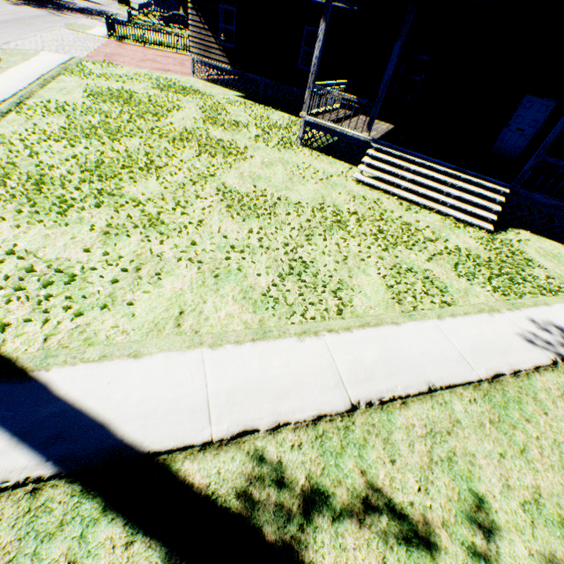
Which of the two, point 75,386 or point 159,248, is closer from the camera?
point 75,386

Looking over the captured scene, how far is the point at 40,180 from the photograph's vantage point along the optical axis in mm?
6086

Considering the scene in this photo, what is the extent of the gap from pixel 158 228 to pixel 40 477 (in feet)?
13.9

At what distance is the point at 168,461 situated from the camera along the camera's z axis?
281cm

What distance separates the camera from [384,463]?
3170 millimetres

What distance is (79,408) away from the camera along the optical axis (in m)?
3.01

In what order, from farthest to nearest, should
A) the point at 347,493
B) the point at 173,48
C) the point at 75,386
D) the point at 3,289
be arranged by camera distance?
the point at 173,48
the point at 3,289
the point at 75,386
the point at 347,493

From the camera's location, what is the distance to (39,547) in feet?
7.34

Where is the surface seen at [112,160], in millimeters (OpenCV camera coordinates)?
(-4444, -3174, 7387)

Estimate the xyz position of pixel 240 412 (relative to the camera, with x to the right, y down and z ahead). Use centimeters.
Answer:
(-49, 152, 328)

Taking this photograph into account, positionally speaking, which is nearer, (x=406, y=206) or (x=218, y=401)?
(x=218, y=401)

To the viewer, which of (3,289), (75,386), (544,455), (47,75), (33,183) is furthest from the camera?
(47,75)

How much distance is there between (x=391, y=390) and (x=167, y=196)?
617cm

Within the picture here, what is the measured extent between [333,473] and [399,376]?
1.70 metres

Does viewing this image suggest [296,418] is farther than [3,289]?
No

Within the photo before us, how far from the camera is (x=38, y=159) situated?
6770 millimetres

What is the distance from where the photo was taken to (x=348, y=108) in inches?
547

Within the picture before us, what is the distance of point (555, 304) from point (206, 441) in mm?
7609

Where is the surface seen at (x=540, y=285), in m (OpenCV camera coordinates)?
(6.28, 0.07, 6.85)

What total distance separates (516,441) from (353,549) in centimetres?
264

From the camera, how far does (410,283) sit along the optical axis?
585 cm

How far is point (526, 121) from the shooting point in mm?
11477

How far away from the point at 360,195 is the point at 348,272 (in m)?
4.12
